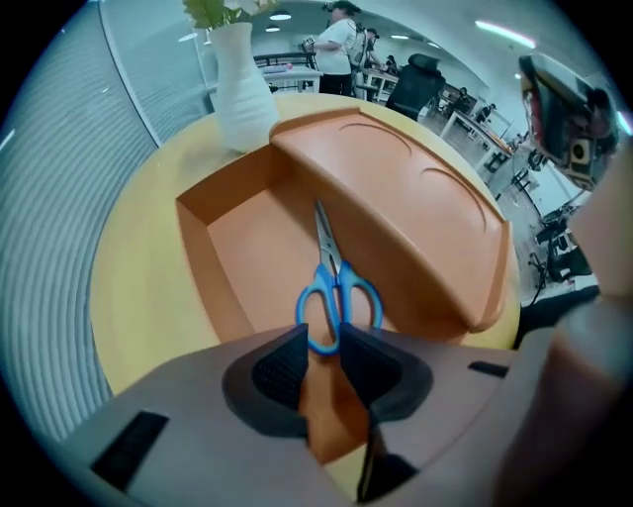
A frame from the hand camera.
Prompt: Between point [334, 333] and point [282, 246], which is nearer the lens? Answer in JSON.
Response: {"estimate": "point [334, 333]"}

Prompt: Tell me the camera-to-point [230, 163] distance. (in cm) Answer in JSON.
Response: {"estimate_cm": 12.3}

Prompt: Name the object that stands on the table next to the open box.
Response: A white vase

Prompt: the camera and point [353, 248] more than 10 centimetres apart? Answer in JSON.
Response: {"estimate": true}

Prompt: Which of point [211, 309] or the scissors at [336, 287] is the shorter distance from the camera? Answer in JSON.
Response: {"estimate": "point [211, 309]"}

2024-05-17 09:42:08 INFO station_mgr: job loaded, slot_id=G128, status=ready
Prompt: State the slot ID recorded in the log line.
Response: G128

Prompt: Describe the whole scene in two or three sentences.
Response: A fisheye view shows a gripper with black-tipped jaws at a pair of blue-handled scissors, which lie in an open orange-brown box on a round yellow table. A white vase holding a flower and green leaves stands behind the box. In the background is a bright room with people, desks and a black office chair.

